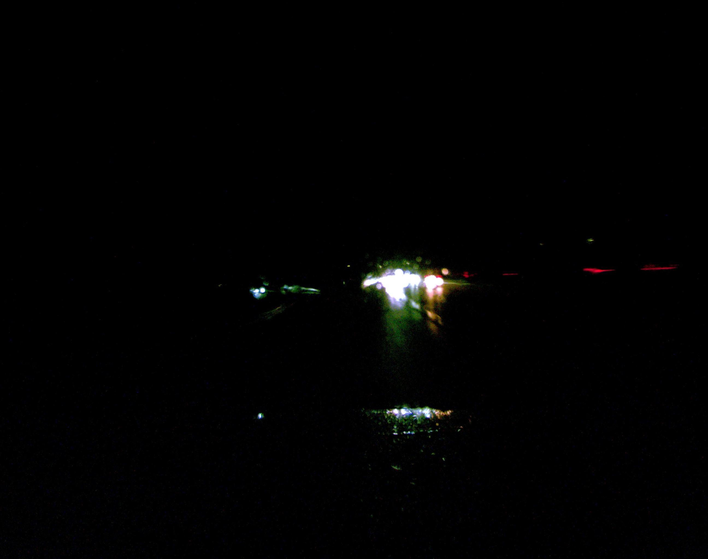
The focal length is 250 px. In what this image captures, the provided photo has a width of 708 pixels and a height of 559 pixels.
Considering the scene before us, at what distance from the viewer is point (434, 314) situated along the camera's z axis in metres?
10.7

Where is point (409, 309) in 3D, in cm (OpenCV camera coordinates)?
(285, 140, 1299)

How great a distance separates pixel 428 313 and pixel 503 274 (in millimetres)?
25545

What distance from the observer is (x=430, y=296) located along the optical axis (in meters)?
20.4

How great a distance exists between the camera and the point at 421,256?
2948 millimetres

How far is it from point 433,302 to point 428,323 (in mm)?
7017

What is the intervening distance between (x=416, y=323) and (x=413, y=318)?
1366 mm

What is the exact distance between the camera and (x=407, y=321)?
30.4 feet

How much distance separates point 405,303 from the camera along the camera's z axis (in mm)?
14986

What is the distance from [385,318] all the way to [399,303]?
565cm

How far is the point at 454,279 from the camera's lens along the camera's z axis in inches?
1854

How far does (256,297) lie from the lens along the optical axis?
125ft

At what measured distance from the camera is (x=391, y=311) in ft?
40.3

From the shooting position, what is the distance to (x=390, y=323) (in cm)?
924

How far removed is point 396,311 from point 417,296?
330 inches

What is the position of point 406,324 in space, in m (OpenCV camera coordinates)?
(1.82, 1.50, 8.91)

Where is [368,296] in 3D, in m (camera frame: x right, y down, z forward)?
(1.30, 1.32, 24.13)
